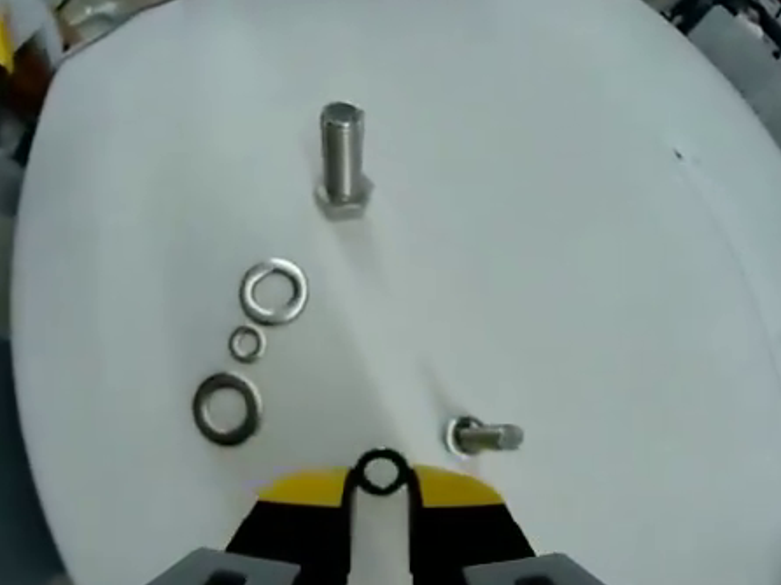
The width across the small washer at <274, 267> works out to 1.4 in.
